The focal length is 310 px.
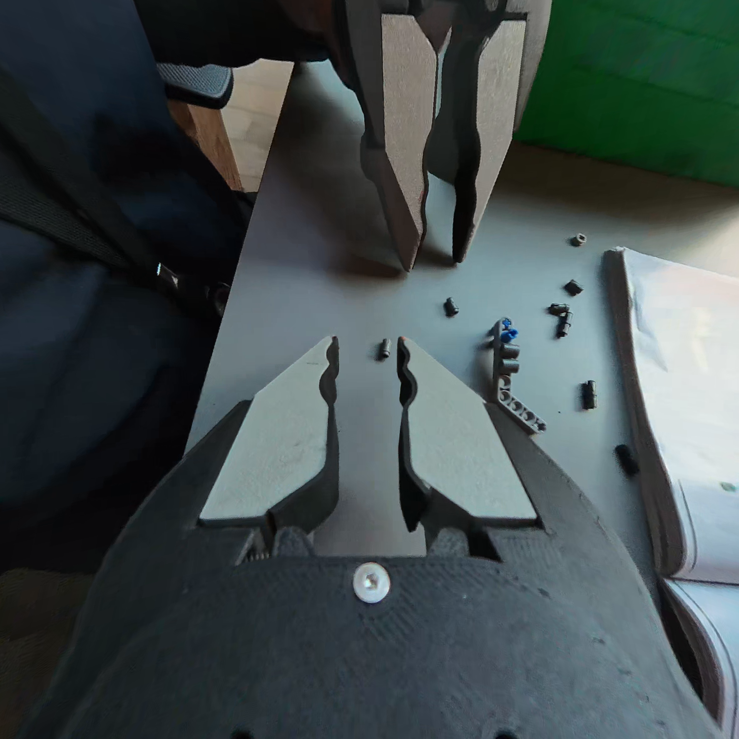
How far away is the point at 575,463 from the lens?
167mm

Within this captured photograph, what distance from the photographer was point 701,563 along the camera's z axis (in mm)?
146

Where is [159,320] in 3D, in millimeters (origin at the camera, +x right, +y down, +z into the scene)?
(-114, -26, 169)

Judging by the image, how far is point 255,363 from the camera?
0.158 metres

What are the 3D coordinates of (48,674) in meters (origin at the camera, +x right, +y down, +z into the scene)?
(-0.704, 0.668, 0.680)

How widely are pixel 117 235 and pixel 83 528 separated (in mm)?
171

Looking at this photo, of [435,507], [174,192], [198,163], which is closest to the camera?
[435,507]

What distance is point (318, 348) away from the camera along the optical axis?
121mm

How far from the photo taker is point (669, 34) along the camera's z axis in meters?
0.167

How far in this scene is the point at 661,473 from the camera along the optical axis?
160mm

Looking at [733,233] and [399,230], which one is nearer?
[399,230]

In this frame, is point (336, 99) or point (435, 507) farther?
point (336, 99)

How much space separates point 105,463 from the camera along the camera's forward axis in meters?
0.153

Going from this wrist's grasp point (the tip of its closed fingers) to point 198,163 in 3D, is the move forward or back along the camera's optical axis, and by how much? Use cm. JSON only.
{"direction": "forward", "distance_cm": 5.9}

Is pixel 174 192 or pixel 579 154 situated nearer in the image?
pixel 174 192

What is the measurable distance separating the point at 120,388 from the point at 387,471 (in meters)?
0.135

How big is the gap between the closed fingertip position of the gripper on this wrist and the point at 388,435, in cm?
4.9

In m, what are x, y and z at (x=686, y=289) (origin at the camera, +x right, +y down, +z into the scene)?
(0.214, -0.054, 0.209)

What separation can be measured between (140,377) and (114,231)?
7.0 centimetres

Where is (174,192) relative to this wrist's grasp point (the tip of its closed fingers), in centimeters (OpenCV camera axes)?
(-11.7, -9.3, 3.4)

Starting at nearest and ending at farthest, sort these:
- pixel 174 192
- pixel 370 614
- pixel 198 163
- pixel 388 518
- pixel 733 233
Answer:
pixel 370 614
pixel 388 518
pixel 174 192
pixel 198 163
pixel 733 233

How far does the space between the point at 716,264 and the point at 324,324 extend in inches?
11.51

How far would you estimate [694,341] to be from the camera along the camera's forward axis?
0.647 feet

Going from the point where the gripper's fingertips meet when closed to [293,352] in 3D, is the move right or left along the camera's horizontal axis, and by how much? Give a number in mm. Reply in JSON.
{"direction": "left", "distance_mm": 40}

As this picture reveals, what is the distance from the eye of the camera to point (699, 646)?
0.134 meters

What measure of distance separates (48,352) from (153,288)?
0.058m

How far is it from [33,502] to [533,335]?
0.261m
